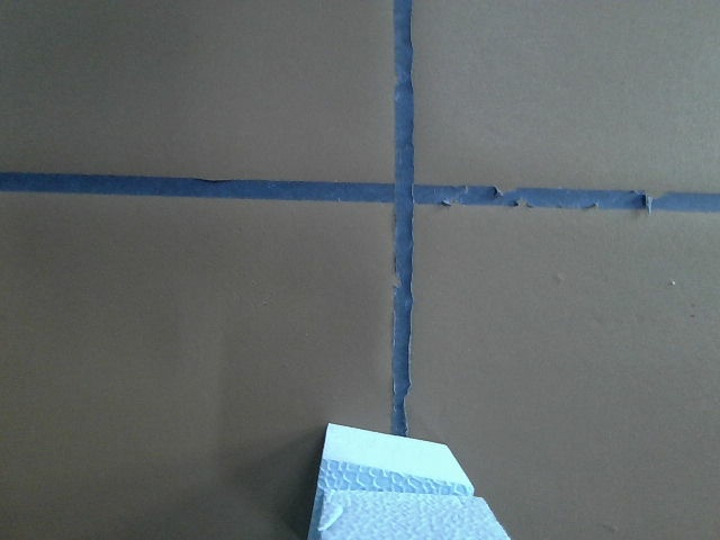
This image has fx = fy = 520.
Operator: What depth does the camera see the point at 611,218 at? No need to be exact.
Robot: 0.27 m.
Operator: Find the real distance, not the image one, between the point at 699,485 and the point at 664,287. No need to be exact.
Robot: 0.10 m.
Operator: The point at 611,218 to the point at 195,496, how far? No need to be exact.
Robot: 0.25 m.
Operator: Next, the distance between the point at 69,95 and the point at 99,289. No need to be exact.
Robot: 0.10 m.
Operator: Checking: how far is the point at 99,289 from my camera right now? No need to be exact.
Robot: 0.26 m.
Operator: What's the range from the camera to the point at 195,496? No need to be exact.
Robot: 0.26 m.
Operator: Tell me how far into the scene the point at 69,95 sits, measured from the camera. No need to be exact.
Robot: 0.27 m.
